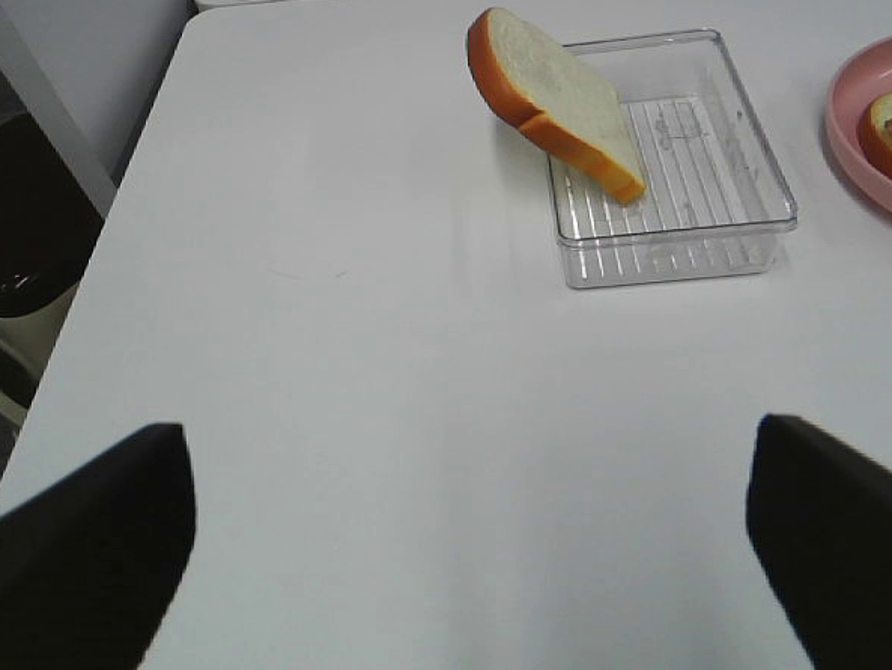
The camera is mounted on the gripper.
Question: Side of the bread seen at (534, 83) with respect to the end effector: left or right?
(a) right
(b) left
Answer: a

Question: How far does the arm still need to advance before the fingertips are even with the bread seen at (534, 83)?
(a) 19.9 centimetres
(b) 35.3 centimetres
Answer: b

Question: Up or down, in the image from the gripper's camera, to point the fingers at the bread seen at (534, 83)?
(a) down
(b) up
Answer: b

